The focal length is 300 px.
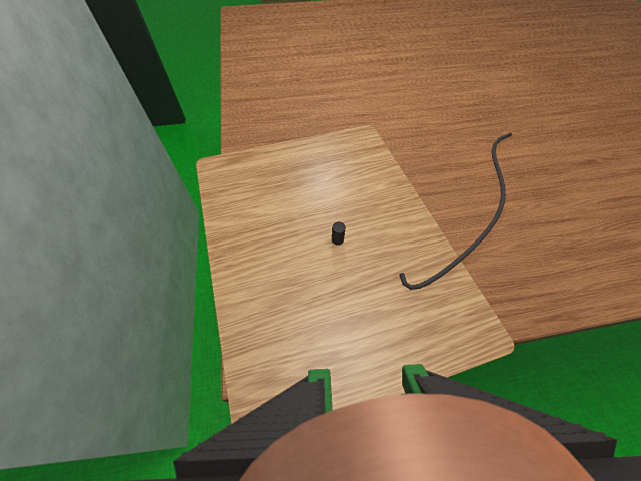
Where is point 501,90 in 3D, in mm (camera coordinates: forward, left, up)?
(628, -383, 317)

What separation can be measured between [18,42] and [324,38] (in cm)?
62.0

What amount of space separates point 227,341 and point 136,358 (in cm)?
61.2

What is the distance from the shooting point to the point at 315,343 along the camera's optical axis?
1.129 ft

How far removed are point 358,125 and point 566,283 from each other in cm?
40.9

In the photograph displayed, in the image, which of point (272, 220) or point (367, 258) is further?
point (272, 220)

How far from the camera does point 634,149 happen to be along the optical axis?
0.531 meters

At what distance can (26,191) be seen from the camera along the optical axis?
522 mm

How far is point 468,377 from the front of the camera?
113.7 centimetres

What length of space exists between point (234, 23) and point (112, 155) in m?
0.486

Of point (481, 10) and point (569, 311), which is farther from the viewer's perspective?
point (481, 10)

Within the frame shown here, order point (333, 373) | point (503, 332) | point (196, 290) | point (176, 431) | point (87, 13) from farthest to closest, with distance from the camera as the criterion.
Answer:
point (196, 290) > point (176, 431) > point (87, 13) > point (503, 332) > point (333, 373)

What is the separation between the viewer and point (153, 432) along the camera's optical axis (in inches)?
31.99

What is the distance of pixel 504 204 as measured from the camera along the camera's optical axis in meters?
0.459

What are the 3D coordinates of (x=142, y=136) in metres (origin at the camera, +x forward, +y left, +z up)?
(1.016, 0.610, 0.356)

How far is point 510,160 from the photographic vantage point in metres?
0.512

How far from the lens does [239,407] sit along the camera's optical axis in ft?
1.012

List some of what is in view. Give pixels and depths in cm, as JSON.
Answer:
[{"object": "cap", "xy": [338, 232], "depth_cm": 39.1}]
